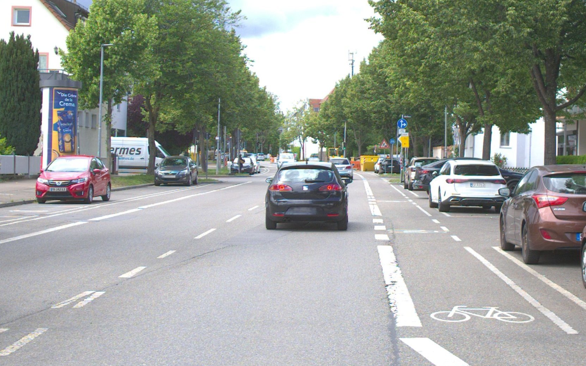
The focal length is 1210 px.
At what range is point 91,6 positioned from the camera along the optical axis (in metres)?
65.6

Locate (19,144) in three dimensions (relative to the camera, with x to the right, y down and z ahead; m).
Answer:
(-12.45, -1.73, 54.99)

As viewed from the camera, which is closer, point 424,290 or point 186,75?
point 424,290

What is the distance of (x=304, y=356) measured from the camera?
31.3 ft

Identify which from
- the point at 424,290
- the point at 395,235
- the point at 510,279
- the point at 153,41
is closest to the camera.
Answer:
the point at 424,290

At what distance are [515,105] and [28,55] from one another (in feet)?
72.1

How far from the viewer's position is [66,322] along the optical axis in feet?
37.2

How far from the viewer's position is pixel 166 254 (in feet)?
62.5

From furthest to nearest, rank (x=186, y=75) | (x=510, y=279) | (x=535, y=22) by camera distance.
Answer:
(x=186, y=75)
(x=535, y=22)
(x=510, y=279)

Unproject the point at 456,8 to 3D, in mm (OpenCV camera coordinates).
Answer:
(4358, -4626, 32305)

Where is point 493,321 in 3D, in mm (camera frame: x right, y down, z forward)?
(1938, 1326, 11701)

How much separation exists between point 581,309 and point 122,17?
44.4m

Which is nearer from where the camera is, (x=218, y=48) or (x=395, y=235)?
(x=395, y=235)

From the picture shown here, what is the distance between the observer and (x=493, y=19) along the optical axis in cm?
3161

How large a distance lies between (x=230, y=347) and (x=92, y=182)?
28.2 meters

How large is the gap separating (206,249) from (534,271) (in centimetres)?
574

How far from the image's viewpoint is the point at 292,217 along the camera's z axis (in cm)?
2452

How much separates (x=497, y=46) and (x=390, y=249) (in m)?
12.5

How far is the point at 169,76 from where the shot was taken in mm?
54872

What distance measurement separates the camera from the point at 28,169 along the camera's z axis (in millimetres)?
53760

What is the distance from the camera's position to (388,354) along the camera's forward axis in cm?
964

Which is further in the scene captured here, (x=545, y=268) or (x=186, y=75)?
(x=186, y=75)

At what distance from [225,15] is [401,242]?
1792 inches
